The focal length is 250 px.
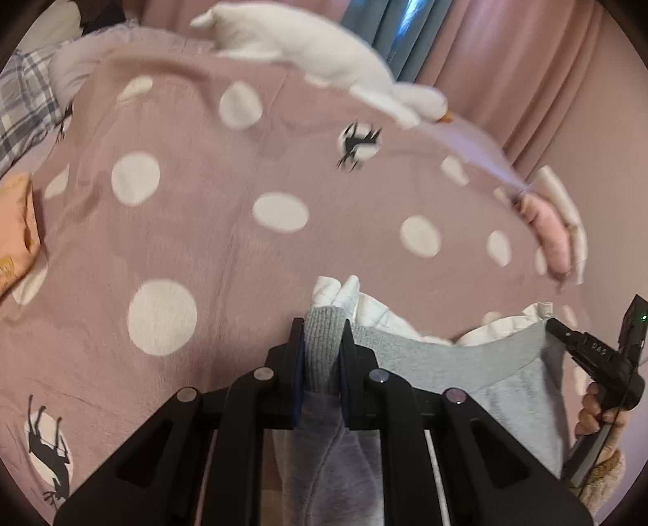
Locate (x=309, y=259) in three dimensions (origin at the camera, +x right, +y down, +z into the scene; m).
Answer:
(-0.015, -0.003, 0.259)

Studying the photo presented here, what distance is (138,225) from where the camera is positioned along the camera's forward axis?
0.694 feet

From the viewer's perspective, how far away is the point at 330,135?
34.9 cm

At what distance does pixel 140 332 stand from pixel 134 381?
0.136ft

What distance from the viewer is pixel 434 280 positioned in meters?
0.30

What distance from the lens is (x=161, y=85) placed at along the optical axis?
0.23 meters

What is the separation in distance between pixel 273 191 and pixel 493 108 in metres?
1.24

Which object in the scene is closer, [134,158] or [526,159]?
[134,158]

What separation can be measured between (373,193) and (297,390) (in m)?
0.31

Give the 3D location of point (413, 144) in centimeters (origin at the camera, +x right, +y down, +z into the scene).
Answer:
(15.9, -21.0, 39.1)

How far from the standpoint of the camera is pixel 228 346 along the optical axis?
179 millimetres

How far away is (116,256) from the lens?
7.25 inches

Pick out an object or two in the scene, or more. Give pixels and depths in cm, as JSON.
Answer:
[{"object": "little grey sweatshirt", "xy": [467, 364], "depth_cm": 19.5}, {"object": "white goose plushie", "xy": [307, 48], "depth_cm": 34.3}, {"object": "pink polka-dot bedspread", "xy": [200, 241], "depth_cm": 22.9}]

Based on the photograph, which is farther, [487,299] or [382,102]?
[382,102]

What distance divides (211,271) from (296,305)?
0.08 metres

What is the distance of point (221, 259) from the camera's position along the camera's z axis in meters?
0.23

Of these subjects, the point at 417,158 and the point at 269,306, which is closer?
the point at 269,306

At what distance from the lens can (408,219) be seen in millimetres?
345
